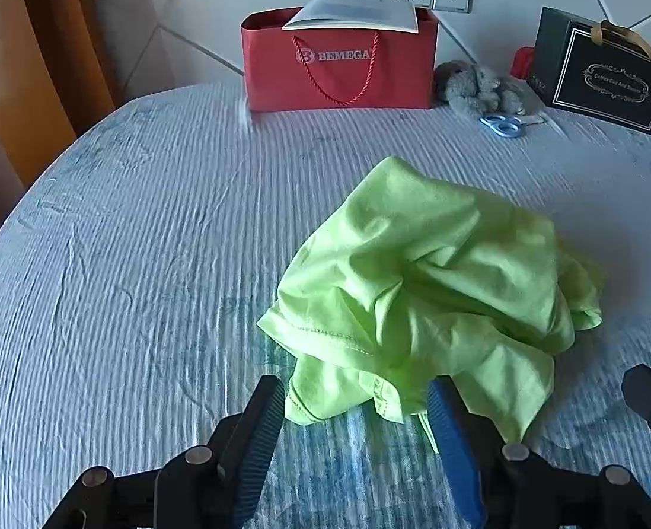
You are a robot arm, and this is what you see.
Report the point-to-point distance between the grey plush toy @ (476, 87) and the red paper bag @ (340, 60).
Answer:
8.5 in
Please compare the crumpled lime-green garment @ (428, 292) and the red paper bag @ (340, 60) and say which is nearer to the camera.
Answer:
the crumpled lime-green garment
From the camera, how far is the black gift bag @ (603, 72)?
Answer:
17.4 in
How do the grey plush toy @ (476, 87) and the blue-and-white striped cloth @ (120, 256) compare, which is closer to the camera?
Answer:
the blue-and-white striped cloth
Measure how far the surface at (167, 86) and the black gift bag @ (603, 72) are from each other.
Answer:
38.8 in
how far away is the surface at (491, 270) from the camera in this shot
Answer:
9.0 in
